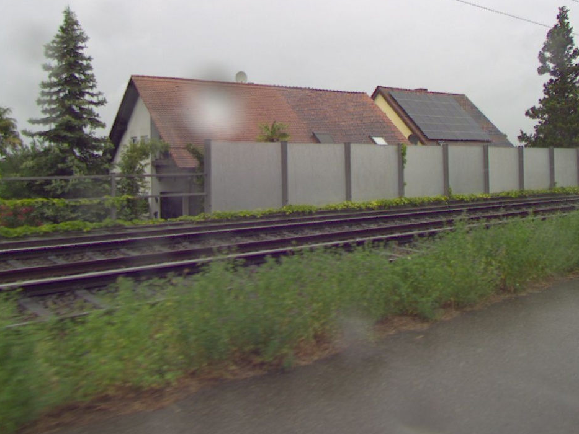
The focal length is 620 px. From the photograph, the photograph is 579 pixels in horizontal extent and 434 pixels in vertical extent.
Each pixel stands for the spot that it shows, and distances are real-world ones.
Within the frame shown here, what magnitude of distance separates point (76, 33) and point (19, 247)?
16013mm

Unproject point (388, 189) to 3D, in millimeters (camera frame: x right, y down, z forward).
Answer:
(3021, -841, 19284)

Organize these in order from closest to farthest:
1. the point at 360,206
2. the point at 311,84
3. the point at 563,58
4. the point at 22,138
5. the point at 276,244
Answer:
the point at 276,244 → the point at 360,206 → the point at 22,138 → the point at 311,84 → the point at 563,58

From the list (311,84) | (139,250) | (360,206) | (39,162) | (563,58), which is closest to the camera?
(139,250)

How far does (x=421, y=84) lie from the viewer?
51540 mm

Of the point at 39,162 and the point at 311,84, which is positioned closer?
the point at 39,162

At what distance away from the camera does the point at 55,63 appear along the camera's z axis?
78.4 ft

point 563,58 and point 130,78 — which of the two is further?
point 563,58

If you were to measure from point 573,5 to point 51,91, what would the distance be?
40738mm

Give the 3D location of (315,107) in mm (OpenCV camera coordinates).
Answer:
(1629, -6710, 39051)

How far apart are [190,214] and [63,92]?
12743 mm

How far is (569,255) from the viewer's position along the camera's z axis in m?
7.86

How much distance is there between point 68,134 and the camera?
902 inches

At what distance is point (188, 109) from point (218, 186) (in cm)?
1894

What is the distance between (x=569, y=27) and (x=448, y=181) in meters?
33.0

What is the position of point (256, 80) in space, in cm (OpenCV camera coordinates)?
(-207, -824, 3801)

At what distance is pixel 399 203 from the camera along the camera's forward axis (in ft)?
62.8

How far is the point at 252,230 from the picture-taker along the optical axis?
13.1m

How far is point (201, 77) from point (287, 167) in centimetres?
2114

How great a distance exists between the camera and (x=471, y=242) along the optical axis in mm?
6955

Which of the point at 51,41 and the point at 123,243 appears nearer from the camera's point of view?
the point at 123,243

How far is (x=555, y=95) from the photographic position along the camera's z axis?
159 feet

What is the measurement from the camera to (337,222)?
48.8 ft
